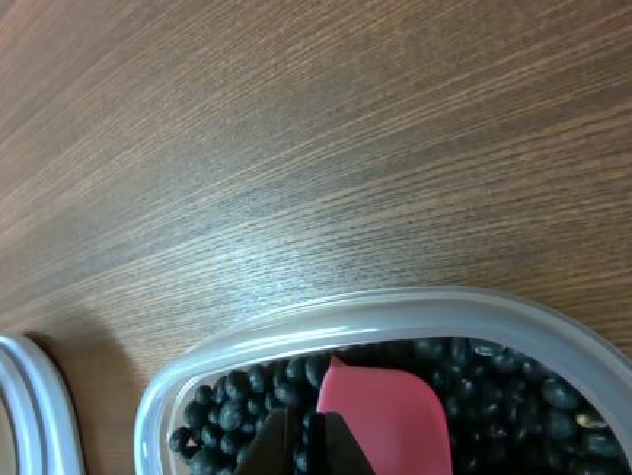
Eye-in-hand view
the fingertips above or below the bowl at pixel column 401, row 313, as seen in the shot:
below
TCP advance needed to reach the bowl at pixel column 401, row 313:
23 mm
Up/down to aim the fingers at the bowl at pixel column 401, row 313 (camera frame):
up
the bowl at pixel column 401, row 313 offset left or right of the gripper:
22 mm right
